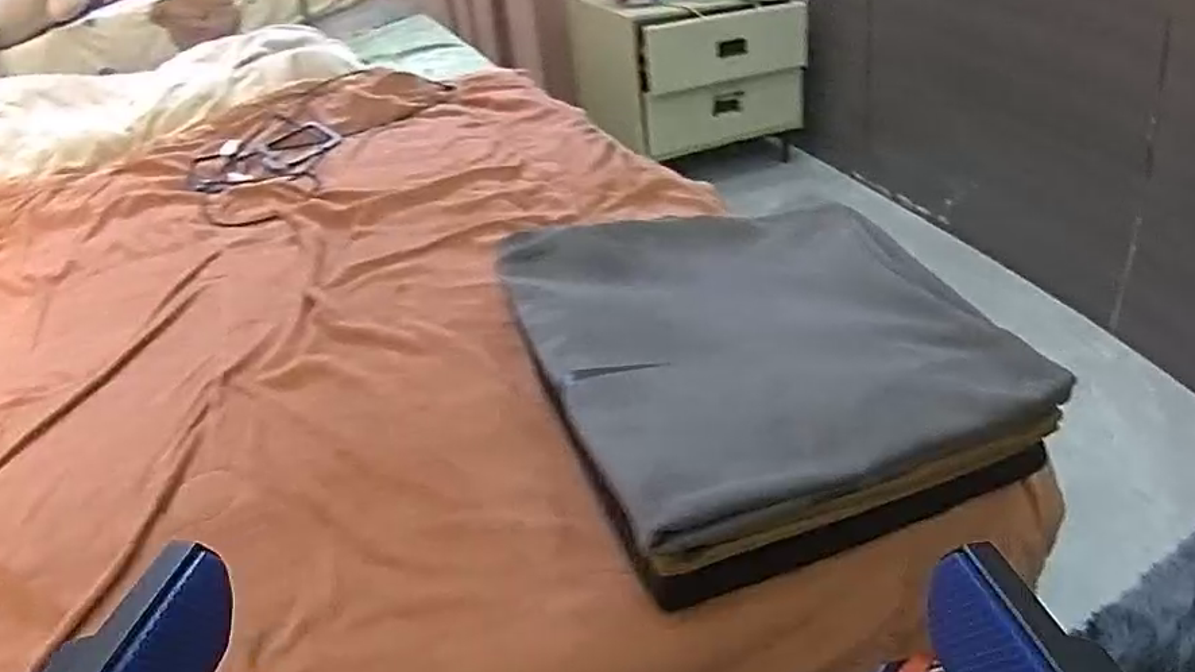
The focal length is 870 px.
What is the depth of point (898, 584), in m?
0.49
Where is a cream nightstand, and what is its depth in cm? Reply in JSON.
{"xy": [699, 72], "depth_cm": 187.7}
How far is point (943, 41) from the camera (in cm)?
162.3
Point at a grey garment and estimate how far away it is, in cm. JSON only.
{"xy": [737, 370], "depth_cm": 52.2}
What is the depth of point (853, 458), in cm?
44.1
